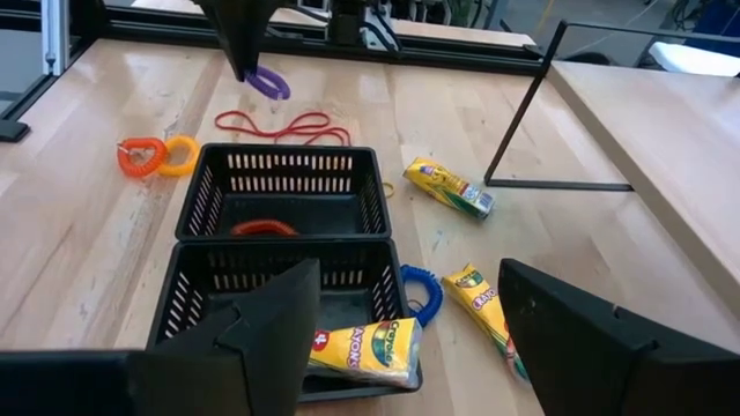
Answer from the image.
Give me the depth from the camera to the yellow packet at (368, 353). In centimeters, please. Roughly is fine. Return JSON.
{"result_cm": 21}

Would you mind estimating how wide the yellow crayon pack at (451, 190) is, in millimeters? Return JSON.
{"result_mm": 30}

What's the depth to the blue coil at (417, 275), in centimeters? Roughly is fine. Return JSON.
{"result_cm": 32}

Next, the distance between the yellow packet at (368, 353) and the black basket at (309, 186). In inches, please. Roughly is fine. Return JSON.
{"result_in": 8}

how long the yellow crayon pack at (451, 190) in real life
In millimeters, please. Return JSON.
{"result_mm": 92}

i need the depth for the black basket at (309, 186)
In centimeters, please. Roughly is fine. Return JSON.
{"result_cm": 37}

